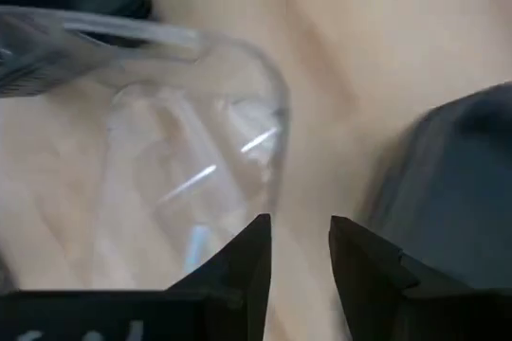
The forward distance from the fingertips along the tool axis to the smoky grey basket at pixel (485, 180) is 4.0 in.
The TCP must translate sideways to align with the smoky grey basket at pixel (485, 180), by 5.4 in right.
